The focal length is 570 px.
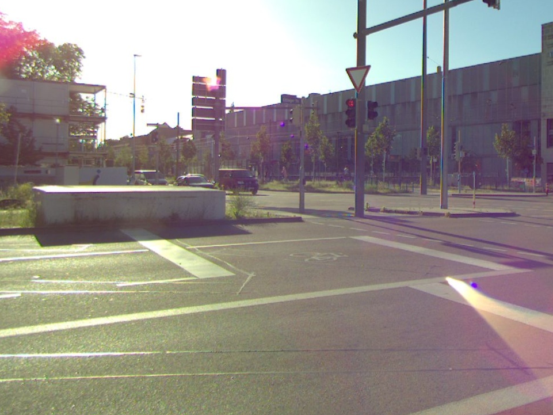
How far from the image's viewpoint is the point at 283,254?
350 inches

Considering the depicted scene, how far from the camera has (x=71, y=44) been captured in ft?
222

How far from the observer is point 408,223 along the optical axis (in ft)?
43.6

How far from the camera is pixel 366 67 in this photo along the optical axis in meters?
15.6

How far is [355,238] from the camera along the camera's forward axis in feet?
35.5

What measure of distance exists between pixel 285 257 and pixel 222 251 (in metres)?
1.18

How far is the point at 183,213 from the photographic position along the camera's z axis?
13.5 metres

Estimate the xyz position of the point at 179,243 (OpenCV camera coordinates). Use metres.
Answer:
(-1.64, 0.59, 10.07)

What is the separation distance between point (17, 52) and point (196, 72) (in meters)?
40.6

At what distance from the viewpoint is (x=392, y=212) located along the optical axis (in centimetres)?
1621

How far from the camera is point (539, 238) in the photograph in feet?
35.9

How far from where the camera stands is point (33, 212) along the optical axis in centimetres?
1236

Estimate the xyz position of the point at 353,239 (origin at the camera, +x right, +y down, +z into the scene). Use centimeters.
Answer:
(144, 56, 1045)

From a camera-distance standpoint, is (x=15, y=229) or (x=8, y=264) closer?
(x=8, y=264)

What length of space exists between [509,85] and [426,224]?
228 ft

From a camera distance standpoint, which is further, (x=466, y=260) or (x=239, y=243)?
(x=239, y=243)

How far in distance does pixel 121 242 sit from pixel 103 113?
40.4 m

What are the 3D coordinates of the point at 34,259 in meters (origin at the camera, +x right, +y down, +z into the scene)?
(-3.41, 0.69, 8.52)

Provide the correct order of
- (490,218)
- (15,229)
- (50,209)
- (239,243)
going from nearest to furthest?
(239,243) → (15,229) → (50,209) → (490,218)

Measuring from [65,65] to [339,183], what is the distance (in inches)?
1456

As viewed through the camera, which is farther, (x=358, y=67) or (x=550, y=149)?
(x=550, y=149)

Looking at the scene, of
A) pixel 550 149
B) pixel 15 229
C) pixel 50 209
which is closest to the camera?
pixel 15 229

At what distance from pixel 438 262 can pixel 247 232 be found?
4347mm
